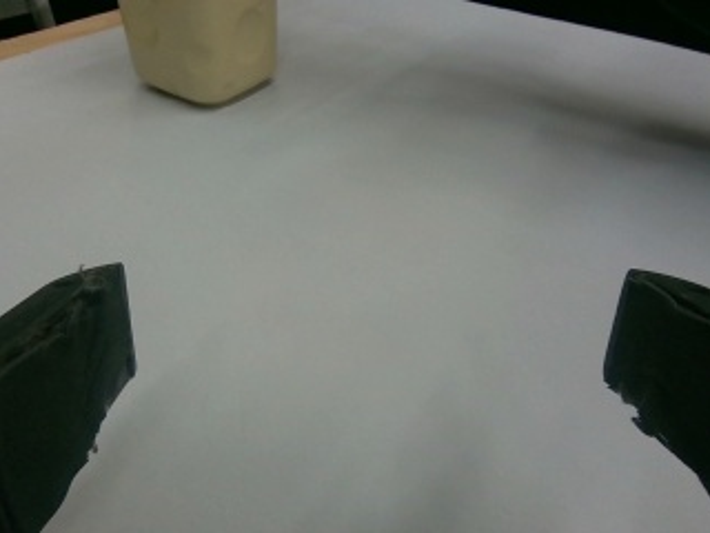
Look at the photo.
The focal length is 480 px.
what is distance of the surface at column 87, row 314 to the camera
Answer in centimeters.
7.0 centimeters

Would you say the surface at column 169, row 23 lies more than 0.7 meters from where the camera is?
no

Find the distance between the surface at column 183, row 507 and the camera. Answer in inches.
5.4 inches

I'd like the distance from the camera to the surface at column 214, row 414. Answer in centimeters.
16.0 centimeters

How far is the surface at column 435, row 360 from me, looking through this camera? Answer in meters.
0.187 meters

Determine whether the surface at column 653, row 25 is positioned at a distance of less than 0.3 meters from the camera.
no

